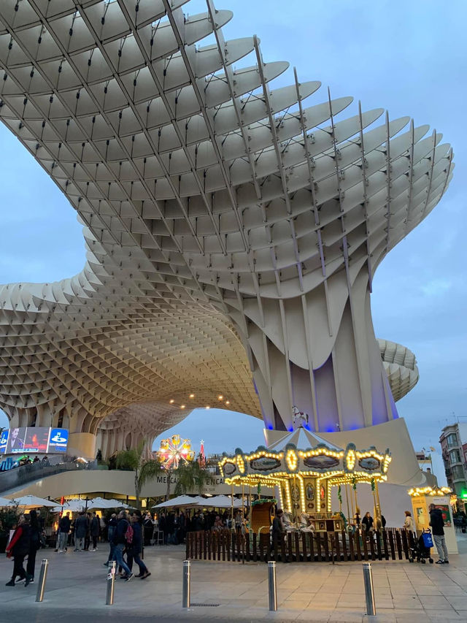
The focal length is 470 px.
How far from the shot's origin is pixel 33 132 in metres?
20.2

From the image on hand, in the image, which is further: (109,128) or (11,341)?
(11,341)

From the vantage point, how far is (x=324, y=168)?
2400 cm

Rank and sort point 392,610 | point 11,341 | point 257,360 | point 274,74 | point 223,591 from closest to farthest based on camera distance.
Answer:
point 392,610, point 223,591, point 274,74, point 257,360, point 11,341

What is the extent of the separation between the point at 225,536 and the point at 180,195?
1528 cm

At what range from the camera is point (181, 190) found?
23125 mm

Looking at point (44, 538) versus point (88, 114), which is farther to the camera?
point (44, 538)

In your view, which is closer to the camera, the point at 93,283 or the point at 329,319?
the point at 329,319

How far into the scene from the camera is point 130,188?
23.9m

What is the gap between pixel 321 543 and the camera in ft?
54.1

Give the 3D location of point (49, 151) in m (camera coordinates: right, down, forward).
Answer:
(-8.28, -7.18, 21.25)

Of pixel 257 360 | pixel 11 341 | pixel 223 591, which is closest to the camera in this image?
pixel 223 591

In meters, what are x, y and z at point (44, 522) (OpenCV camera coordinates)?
(-12.24, 13.63, 30.58)

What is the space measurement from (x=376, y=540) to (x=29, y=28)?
20480 mm

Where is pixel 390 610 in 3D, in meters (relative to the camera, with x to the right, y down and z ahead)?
(2.68, 5.09, 8.07)

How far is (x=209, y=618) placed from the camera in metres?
7.88

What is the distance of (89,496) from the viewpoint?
155 ft

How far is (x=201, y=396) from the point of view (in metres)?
71.1

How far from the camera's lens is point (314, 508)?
20.2 meters

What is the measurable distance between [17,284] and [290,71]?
30.8 m

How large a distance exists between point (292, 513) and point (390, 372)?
4280 cm

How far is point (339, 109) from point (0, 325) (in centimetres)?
3762

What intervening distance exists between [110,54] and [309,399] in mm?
21871
